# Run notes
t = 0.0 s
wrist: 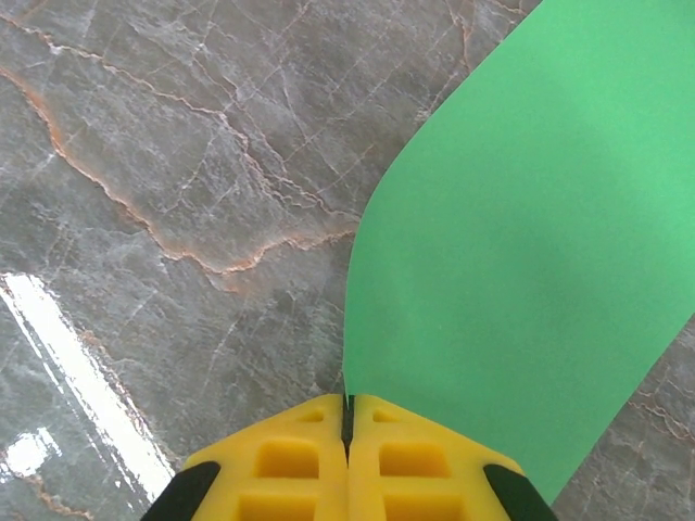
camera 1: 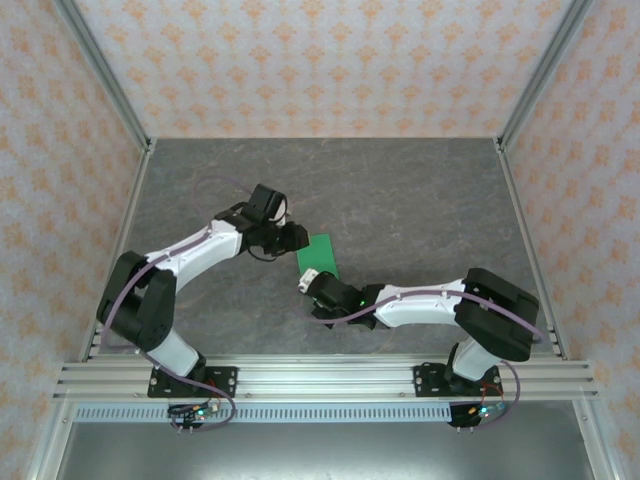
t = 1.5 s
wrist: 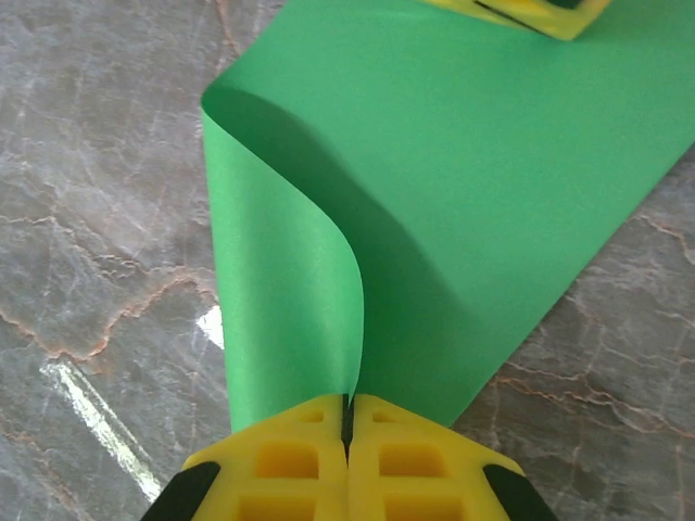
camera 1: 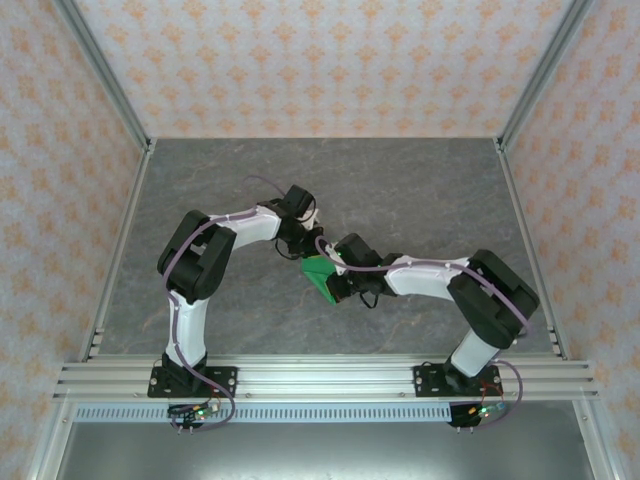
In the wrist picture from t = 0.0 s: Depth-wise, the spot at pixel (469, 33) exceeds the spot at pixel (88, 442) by 36 mm.
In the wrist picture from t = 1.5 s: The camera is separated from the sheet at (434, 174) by 92 mm.
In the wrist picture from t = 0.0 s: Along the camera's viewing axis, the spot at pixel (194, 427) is 108 mm out.
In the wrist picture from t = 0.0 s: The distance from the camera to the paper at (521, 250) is 122 mm.
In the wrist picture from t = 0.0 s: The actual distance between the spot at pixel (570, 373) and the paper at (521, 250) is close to 38 mm.
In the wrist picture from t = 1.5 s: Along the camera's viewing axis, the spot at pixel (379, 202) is 96 mm out.
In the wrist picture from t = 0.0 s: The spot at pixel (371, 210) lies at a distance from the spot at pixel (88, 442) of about 95 mm.
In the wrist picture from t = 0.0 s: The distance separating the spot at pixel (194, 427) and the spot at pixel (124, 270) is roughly 45 mm.
